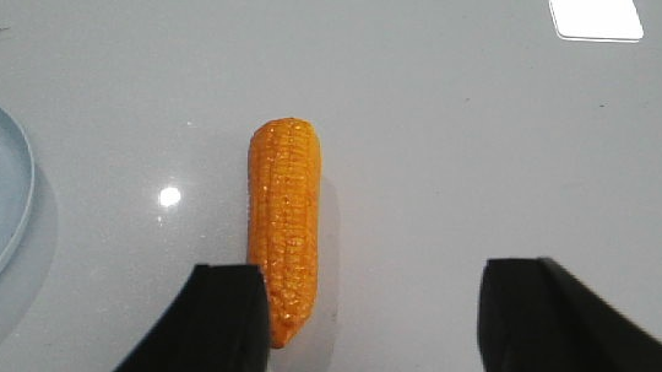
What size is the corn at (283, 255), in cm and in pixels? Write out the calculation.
Actual size ~ 13.1 cm
Opposite edges: (282, 346), (285, 118)
Size in pixels = sqrt((285 - 282)**2 + (346 - 118)**2) = 228 px
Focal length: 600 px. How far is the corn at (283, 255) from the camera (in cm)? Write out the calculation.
Depth = focal length * actual size / size in pixels = 600 * 13.1 / 228 = 34.5 cm
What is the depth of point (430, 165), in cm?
40.4
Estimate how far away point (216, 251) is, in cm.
36.0
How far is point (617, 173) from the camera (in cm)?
40.8
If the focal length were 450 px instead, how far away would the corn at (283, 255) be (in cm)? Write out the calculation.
Depth = focal length * actual size / size in pixels = 450 * 13.1 / 228 = 25.9 cm
